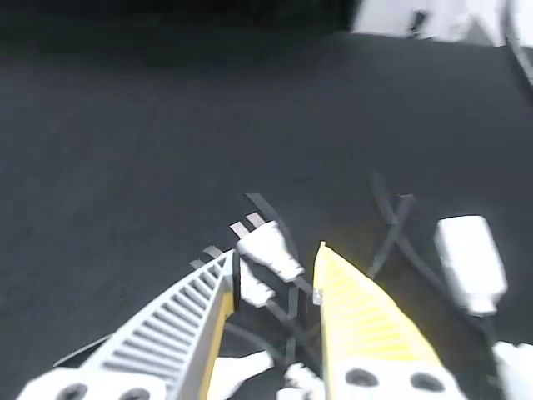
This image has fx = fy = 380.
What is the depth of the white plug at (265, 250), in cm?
23.0
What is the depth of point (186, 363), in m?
0.079
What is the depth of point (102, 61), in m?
0.340
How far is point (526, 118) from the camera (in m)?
0.351
